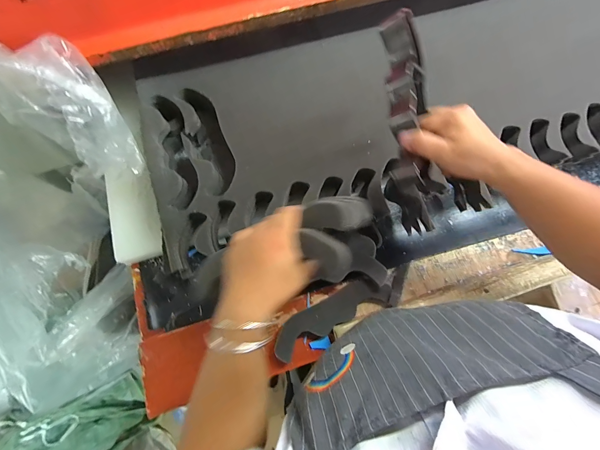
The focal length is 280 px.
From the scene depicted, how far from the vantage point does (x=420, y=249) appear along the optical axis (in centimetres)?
49.5

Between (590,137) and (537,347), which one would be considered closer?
(537,347)

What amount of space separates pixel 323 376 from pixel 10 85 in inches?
21.52

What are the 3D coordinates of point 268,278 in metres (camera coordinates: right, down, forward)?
(-0.035, 0.057, 0.295)

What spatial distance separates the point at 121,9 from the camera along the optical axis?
0.382 metres

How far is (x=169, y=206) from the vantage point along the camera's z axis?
0.428m

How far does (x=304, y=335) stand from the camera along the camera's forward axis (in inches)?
17.57

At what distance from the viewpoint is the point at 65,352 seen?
49.1 cm

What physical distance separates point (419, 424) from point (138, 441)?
1.359 meters

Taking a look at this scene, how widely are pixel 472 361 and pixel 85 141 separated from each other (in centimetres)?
48.1

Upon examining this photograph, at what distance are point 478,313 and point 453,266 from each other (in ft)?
0.817

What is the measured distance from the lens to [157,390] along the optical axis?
0.427 meters

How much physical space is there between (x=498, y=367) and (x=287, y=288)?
0.189 m

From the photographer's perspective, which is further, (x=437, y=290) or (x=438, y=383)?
(x=437, y=290)

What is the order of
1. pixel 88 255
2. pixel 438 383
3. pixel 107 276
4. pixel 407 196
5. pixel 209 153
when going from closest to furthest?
pixel 438 383 < pixel 407 196 < pixel 209 153 < pixel 107 276 < pixel 88 255

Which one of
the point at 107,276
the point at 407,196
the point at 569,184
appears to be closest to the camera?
the point at 569,184

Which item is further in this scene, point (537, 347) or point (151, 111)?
point (151, 111)

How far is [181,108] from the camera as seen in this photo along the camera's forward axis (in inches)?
18.32

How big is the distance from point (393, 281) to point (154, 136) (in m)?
0.460

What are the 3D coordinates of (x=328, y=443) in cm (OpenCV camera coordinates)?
(2.0, 16.2, 20.4)

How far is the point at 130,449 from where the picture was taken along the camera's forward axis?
1094 mm

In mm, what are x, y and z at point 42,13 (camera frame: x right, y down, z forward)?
(-342, -280, 364)

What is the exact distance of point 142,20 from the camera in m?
0.400
